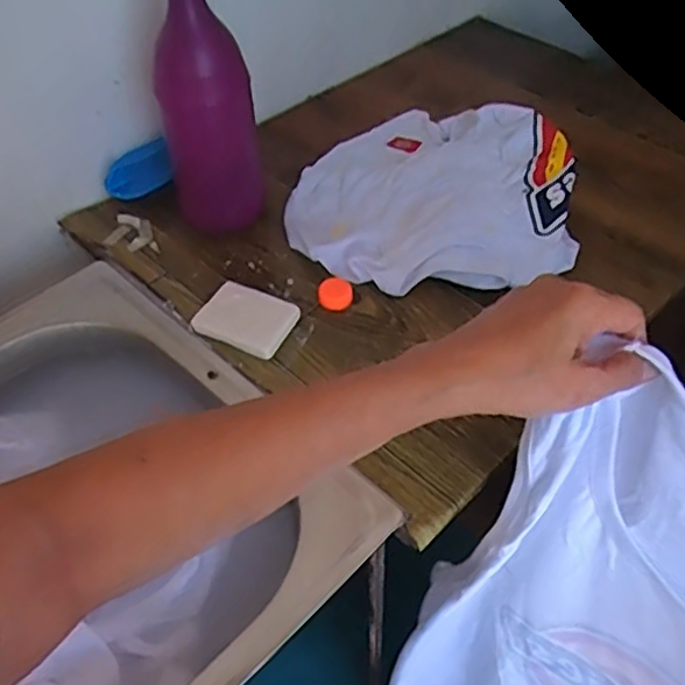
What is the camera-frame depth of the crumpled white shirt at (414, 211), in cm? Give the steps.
Edges: (283, 211), (572, 191)
Actual size across the view ≈ 30.0 cm
Size in pixels = √((572 - 283)² + (211 - 191)²) = 290 px
Focal length ≈ 700 px
Distance = focal length · actual size / size in pixels = 700 · 30.0 / 290 = 72.4 cm
